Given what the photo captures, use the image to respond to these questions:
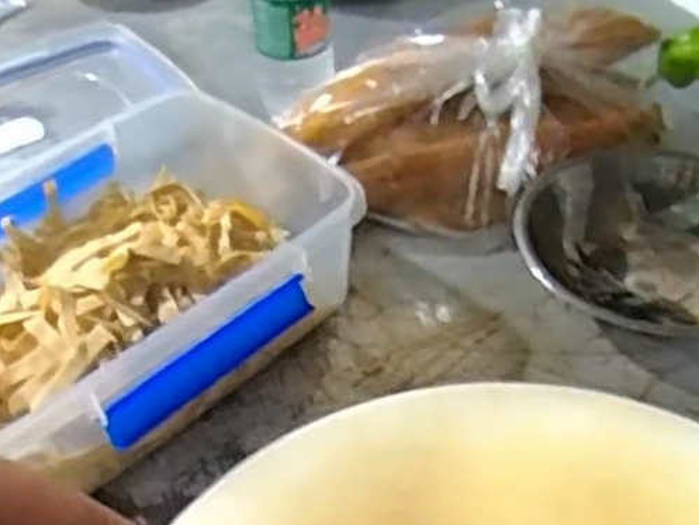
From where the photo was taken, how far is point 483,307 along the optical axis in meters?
0.683

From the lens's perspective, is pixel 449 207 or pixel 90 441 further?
pixel 449 207

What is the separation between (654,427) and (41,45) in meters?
0.701

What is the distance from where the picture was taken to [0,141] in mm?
847

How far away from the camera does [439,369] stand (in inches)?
25.17

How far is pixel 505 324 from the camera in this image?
0.666m

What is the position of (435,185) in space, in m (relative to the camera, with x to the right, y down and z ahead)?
(0.064, -0.057, 0.724)

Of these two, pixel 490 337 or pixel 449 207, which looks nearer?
pixel 490 337

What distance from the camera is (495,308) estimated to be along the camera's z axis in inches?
27.01

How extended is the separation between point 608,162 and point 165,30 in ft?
1.622

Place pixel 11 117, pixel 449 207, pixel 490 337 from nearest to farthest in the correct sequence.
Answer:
1. pixel 490 337
2. pixel 449 207
3. pixel 11 117

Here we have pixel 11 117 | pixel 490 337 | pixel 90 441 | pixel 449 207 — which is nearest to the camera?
pixel 90 441

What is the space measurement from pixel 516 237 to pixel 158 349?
0.974 feet

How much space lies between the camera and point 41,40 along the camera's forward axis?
0.960m

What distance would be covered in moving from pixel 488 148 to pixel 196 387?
298mm

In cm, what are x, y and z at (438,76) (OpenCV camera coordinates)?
(6.4, -13.2, 69.9)

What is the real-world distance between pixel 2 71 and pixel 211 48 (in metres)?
0.203

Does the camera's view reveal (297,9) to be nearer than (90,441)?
No

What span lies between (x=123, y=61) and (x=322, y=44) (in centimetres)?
24.5

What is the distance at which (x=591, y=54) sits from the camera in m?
0.722

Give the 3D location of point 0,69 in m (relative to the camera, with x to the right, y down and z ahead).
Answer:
(-0.329, -0.181, 0.928)

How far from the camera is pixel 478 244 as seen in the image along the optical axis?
0.721m

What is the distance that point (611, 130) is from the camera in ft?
2.501
